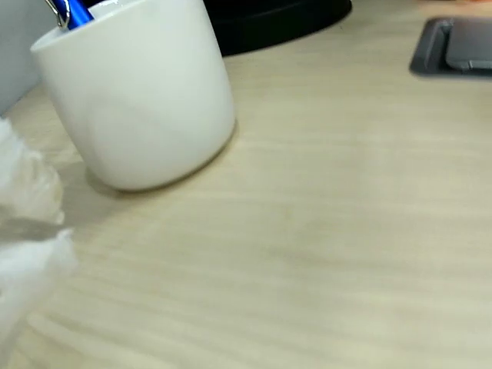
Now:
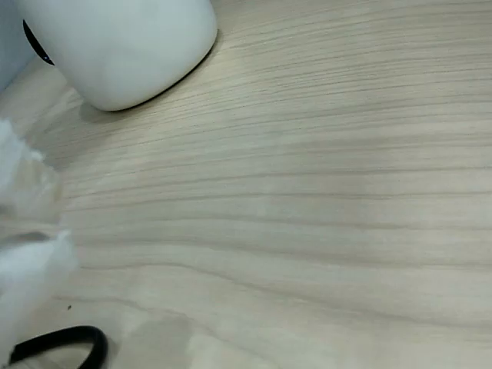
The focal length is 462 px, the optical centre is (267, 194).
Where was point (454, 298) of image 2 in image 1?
out of view
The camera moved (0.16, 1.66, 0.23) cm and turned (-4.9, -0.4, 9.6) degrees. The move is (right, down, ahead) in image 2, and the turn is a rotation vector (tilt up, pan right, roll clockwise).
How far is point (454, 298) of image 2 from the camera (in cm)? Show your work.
Same point in image 1: out of view, so can't triangulate
Depth by eye ≈ 8.6 cm
